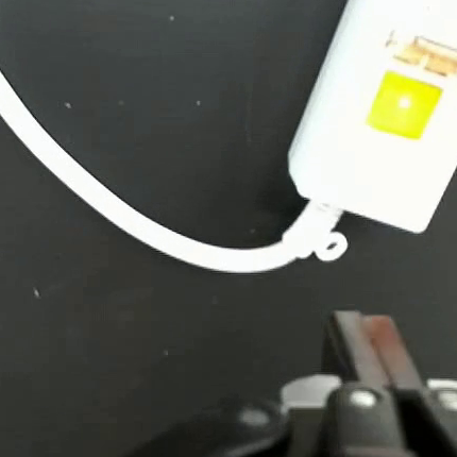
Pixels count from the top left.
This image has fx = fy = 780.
how wide would u say the lit yellow switch at (405, 106) is
I need it in centimeters. A rough figure will do. Digits only.
2
Please tell me the depth of the white bar at (374, 167) as seen from the camera. I need it in centimeters. A rough figure will do. Digits only.
27
Between the white bar at (374, 167) and the lit yellow switch at (405, 106), what's the distance in centimeters? A rough figure will do. Digits only.
2
